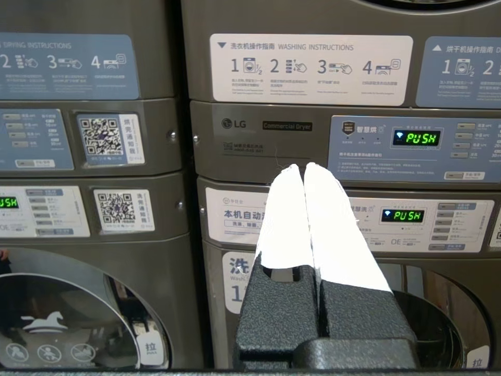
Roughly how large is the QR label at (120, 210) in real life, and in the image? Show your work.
Actual size ≈ 9.7 cm
Opposite edges: (98, 211), (151, 209)
Size in pixels = √((151 - 98)² + (211 - 209)²) = 53 px
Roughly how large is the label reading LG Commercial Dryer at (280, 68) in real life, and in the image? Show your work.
Actual size ≈ 28.4 cm
Opposite edges: (211, 68), (408, 70)
Size in pixels = √((408 - 211)² + (70 - 68)²) = 197 px
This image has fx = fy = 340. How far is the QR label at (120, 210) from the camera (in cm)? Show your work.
Distance = focal length · actual size / size in pixels = 340 · 9.7 / 53 = 62.2 cm
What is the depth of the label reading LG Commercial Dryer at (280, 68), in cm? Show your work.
Distance = focal length · actual size / size in pixels = 340 · 28.4 / 197 = 49.0 cm
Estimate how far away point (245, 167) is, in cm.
55.9
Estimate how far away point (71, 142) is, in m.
0.564
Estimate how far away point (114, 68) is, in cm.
52.2
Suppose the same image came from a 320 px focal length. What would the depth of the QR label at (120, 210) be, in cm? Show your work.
Distance = focal length · actual size / size in pixels = 320 · 9.7 / 53 = 58.6 cm
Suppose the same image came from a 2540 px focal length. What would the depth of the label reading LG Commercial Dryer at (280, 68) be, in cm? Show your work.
Distance = focal length · actual size / size in pixels = 2540 · 28.4 / 197 = 366.2 cm
